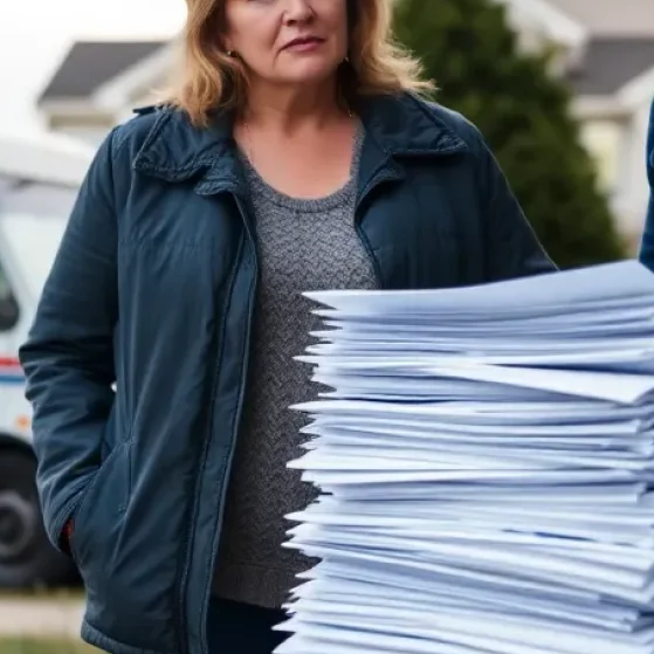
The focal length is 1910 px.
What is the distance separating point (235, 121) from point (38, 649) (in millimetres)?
3425

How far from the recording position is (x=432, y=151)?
2.59m

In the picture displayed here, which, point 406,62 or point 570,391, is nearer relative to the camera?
point 570,391

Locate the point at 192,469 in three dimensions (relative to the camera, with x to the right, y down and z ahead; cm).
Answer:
(-17, 18, 246)

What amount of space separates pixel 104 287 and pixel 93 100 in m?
27.5

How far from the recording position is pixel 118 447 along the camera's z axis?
8.42 ft

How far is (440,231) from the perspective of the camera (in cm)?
255

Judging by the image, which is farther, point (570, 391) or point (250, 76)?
point (250, 76)

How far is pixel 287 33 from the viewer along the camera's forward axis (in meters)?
2.53

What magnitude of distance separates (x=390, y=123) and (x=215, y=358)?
0.43 metres

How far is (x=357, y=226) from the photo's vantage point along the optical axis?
2527 mm

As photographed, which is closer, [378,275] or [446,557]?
[446,557]

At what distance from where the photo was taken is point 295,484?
8.27ft

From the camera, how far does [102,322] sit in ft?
8.83

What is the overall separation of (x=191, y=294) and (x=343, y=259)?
21cm

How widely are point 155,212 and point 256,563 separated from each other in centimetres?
49

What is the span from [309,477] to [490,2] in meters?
18.0

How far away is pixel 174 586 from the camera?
2460mm

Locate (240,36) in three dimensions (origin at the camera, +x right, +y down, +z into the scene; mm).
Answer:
(-118, -397, 2595)

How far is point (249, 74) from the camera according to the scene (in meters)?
2.66

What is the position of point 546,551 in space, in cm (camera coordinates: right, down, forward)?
(18, 19, 161)
